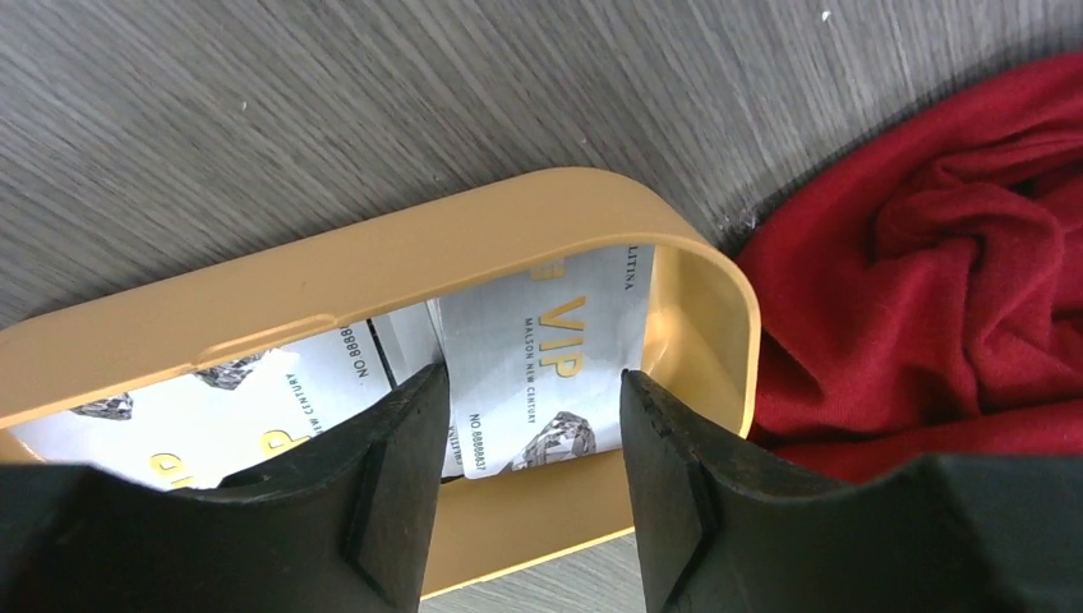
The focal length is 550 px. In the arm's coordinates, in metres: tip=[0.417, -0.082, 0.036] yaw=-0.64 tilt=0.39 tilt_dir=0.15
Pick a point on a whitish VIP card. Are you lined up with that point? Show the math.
Whitish VIP card: pixel (543, 328)
Going straight down, the gripper lands at: (532, 376)
Error right in the picture ~ 0.003 m
Error up in the picture ~ 0.015 m
Picture right, in the arm's axes = (cos(yaw), sin(yaw)) = (cos(-0.64), sin(-0.64)) = (0.802, -0.597)
Picture up, in the arm's axes = (-sin(yaw), cos(yaw)) = (0.597, 0.802)
Move = error right * picture right + error up * picture up = 0.003 * (0.802, -0.597) + 0.015 * (0.597, 0.802) = (0.011, 0.010) m
Target = tip + move = (0.417, -0.082) + (0.011, 0.010) = (0.428, -0.072) m
Distance to move = sqrt(0.011**2 + 0.010**2) = 0.015 m
Lined up (within 0.02 m)? 0.015 < 0.02, so yes
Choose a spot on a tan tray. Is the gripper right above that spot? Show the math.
Tan tray: pixel (520, 517)
Going straight down, the gripper lands at: (532, 376)
Error right in the picture ~ -0.007 m
Error up in the picture ~ -0.046 m
Picture right, in the arm's axes = (cos(yaw), sin(yaw)) = (cos(-0.64), sin(-0.64)) = (0.802, -0.597)
Picture up, in the arm's axes = (-sin(yaw), cos(yaw)) = (0.597, 0.802)
Move = error right * picture right + error up * picture up = -0.007 * (0.802, -0.597) + (-0.046) * (0.597, 0.802) = (-0.033, -0.033) m
Target = tip + move = (0.417, -0.082) + (-0.033, -0.033) = (0.384, -0.115) m
Distance to move = sqrt((-0.033)**2 + (-0.033)**2) = 0.047 m
Lined up (within 0.02 m)? 0.047 >= 0.02, so no
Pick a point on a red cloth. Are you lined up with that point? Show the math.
Red cloth: pixel (912, 264)
Going straight down, the gripper lands at: (532, 376)
Error right in the picture ~ 0.091 m
Error up in the picture ~ 0.032 m
Picture right, in the arm's axes = (cos(yaw), sin(yaw)) = (cos(-0.64), sin(-0.64)) = (0.802, -0.597)
Picture up, in the arm's axes = (-sin(yaw), cos(yaw)) = (0.597, 0.802)
Move = error right * picture right + error up * picture up = 0.091 * (0.802, -0.597) + 0.032 * (0.597, 0.802) = (0.092, -0.029) m
Target = tip + move = (0.417, -0.082) + (0.092, -0.029) = (0.509, -0.111) m
Distance to move = sqrt(0.092**2 + (-0.029)**2) = 0.096 m
Lined up (within 0.02 m)? 0.096 >= 0.02, so no
